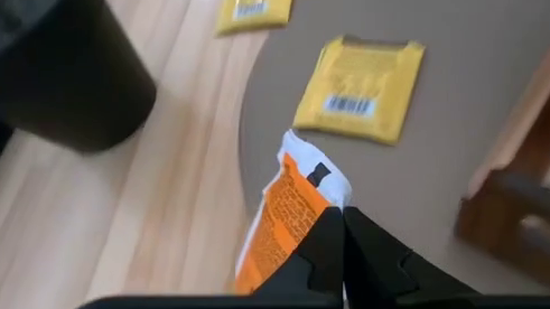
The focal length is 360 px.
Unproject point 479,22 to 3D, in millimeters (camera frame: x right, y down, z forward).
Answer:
(132, -85, 222)

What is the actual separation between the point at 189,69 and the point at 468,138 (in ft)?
0.684

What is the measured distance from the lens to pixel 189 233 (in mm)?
216

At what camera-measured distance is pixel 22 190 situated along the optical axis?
11.10 inches

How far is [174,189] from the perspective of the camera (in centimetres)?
23.6

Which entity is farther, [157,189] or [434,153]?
[157,189]

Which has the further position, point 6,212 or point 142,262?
point 6,212

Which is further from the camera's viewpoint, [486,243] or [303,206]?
[486,243]

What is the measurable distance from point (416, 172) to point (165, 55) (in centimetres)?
22.7

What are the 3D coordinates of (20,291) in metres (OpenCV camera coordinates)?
(-0.155, 0.084, 0.235)

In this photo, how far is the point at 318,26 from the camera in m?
0.269

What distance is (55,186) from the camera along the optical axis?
0.274 m

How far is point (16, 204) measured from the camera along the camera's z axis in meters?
0.277

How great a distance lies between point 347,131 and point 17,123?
0.198 meters

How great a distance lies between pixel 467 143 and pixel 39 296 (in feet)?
0.864

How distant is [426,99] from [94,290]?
0.732ft

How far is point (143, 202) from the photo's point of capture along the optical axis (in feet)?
0.785

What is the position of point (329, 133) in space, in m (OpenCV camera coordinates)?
(0.033, -0.012, 0.216)

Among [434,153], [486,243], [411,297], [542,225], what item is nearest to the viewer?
[411,297]

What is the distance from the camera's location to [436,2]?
24.3cm

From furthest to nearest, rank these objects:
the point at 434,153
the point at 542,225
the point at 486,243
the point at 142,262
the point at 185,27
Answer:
1. the point at 185,27
2. the point at 142,262
3. the point at 434,153
4. the point at 486,243
5. the point at 542,225

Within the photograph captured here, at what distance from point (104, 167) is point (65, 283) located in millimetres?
80

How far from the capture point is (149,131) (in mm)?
271
